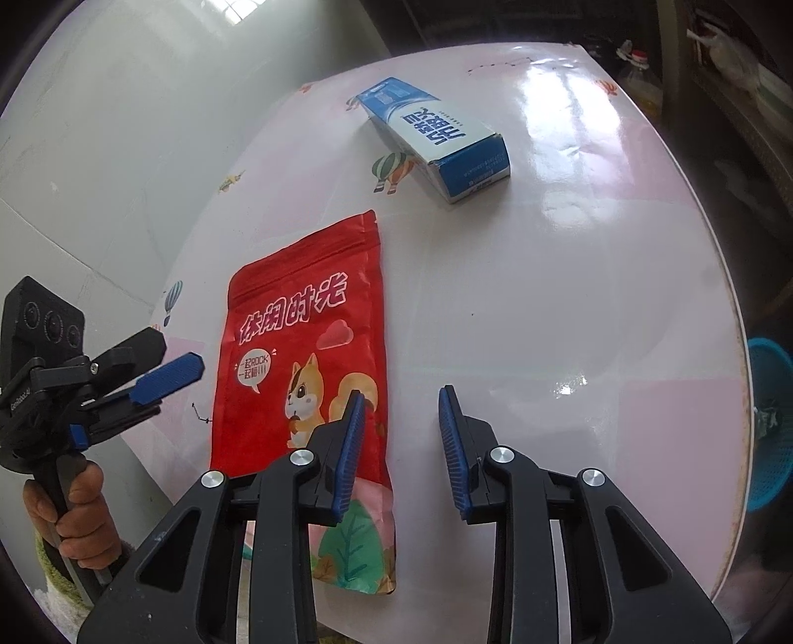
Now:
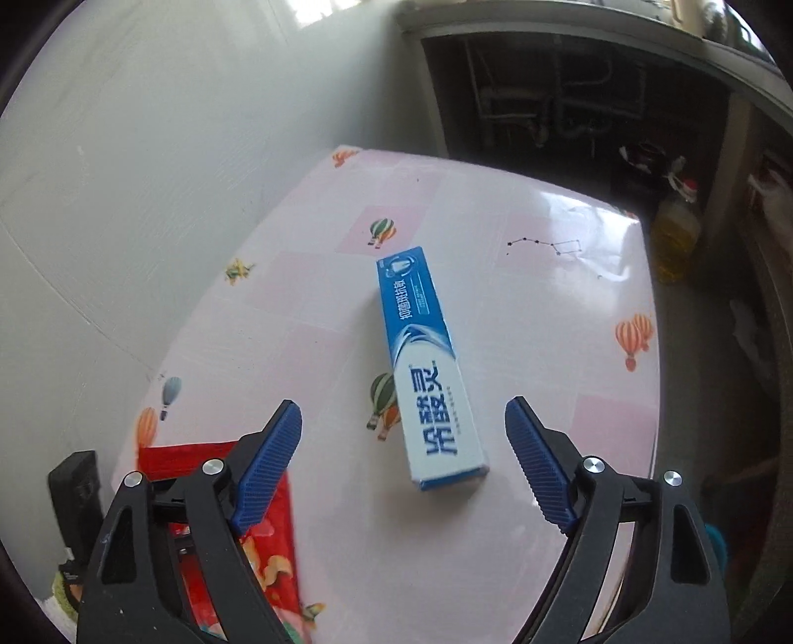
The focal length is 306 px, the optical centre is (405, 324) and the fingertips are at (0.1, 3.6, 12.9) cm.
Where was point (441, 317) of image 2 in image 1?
[420, 90]
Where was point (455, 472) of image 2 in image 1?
[469, 146]
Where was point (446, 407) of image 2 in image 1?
[443, 119]
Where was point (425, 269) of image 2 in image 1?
[398, 81]
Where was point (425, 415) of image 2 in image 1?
[425, 129]
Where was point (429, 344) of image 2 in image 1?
[415, 103]
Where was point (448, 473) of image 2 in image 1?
[462, 148]
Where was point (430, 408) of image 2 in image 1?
[428, 124]
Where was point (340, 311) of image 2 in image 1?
[332, 148]
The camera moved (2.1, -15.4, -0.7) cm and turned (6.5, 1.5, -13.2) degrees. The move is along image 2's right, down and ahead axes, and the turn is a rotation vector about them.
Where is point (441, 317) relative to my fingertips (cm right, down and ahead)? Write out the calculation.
Same point in image 1: (420, 90)
Lens distortion: too large to triangulate
Depth: about 22.3 cm
Right of the camera = (x - centre x) * depth / focal length = (441 - 405) * 22.3 / 306 = 2.6 cm
Down from the camera = (y - centre y) * depth / focal length = (317 - 324) * 22.3 / 306 = -0.5 cm
Offset = (right, down, depth) - fingertips = (2.6, -0.5, 22.3) - (0.1, 3.6, 12.9) = (2.5, -4.1, 9.4) cm
Is that point where the fingertips would close? no
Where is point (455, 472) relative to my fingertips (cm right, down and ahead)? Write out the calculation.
Same point in image 1: (469, 146)
Lens distortion: too large to triangulate
Depth: about 15.8 cm
Right of the camera: about 2.8 cm
Down from the camera: about 8.4 cm
Offset = (right, down, depth) - fingertips = (2.8, 8.4, 15.8) - (0.1, 3.6, 12.9) = (2.7, 4.8, 2.9) cm
Is that point where the fingertips would close? no
